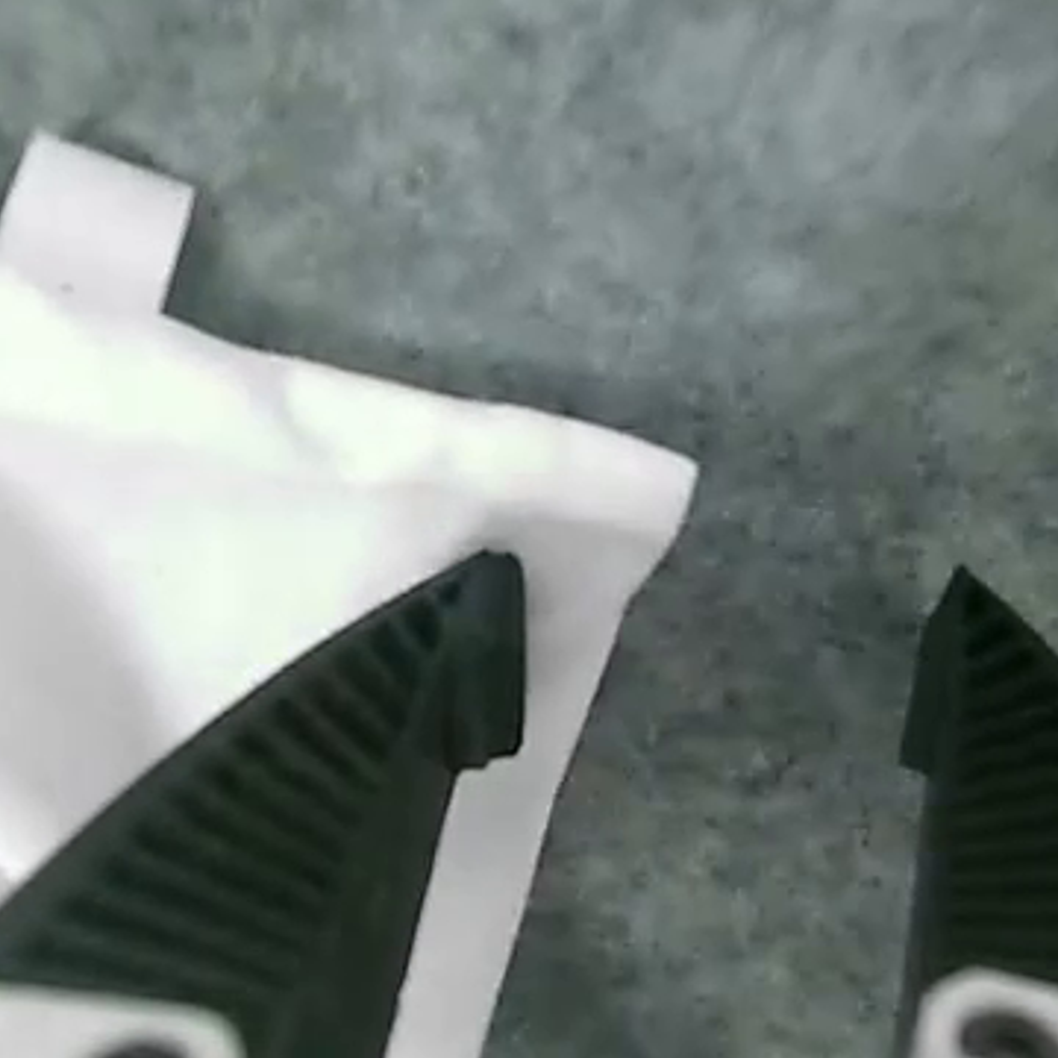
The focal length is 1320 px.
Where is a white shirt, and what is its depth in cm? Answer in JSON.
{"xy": [77, 471], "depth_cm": 11.3}
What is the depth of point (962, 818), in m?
0.092
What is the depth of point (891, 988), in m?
0.132
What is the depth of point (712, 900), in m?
0.128
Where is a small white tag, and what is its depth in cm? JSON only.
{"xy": [95, 227], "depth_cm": 11.3}
